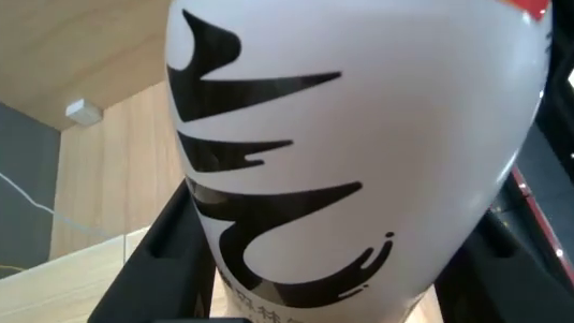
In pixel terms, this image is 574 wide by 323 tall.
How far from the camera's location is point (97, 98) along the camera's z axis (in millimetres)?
1204

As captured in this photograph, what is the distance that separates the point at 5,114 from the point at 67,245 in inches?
18.63

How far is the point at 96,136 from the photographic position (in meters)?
1.170

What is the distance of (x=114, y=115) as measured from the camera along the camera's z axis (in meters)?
1.184

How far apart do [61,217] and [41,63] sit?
1.526 feet

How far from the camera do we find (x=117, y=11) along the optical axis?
966 millimetres

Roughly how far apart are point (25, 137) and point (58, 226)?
0.322 meters

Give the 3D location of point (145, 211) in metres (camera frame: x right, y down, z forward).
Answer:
(-0.384, 0.137, 0.953)

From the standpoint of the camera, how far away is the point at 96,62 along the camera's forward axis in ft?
3.577

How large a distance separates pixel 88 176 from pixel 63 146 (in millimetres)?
210

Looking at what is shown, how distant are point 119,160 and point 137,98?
22.9 centimetres

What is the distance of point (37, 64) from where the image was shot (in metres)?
1.059

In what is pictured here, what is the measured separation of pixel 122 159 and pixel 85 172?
0.148 meters

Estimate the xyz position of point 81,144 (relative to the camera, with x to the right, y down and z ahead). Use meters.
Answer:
(-0.692, -0.057, 1.184)

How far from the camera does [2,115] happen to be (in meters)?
1.097

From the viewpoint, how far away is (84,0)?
926 millimetres

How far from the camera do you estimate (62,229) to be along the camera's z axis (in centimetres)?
104.4

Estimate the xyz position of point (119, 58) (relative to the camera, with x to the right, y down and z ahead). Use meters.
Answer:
(-0.516, -0.318, 1.091)
